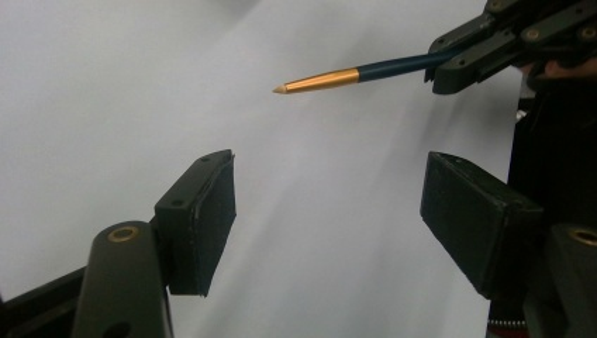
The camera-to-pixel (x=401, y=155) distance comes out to 22.7 cm.
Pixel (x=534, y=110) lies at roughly 27.7 cm from the camera.
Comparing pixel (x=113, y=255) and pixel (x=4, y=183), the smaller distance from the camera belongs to pixel (x=113, y=255).
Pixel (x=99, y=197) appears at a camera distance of 16.6 cm.
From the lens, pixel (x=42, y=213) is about 15.6 cm away.
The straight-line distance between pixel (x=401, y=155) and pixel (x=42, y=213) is 22.3 cm.
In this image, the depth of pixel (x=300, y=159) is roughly 20.5 cm.
